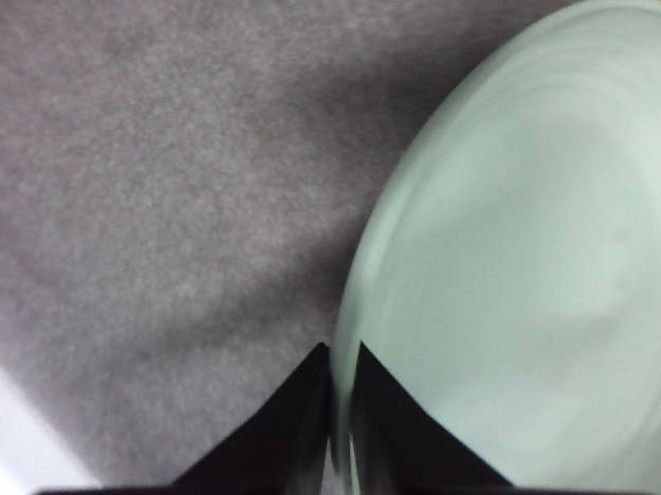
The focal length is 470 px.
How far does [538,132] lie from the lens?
0.149 metres

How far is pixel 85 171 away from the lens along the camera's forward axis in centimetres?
14.1

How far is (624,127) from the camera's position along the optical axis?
161 millimetres

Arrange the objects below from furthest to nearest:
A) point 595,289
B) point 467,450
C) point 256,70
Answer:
point 595,289
point 256,70
point 467,450

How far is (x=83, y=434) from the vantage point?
0.532 ft

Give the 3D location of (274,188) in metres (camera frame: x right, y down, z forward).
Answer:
(-0.018, -0.019, 0.153)

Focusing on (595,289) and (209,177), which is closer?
(209,177)

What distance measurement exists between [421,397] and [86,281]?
11.1cm

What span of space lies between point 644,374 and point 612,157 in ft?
0.302

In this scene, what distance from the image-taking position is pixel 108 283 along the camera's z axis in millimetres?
151

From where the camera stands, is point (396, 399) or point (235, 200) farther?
point (235, 200)

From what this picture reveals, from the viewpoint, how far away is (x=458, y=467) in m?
0.071

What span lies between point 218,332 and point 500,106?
0.114 meters

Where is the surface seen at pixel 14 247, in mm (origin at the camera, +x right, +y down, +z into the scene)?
(-93, 0, 142)

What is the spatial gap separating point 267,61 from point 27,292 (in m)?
0.101

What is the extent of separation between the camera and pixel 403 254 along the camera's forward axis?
0.135 m

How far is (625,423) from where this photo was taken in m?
0.190

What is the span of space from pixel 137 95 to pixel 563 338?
16.6cm

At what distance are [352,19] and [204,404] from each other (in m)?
0.137

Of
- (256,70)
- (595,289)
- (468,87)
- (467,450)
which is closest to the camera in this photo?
(467,450)

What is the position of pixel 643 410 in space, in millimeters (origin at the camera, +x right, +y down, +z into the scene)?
(127, 66, 191)

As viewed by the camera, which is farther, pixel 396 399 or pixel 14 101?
pixel 14 101

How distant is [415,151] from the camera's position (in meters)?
0.115
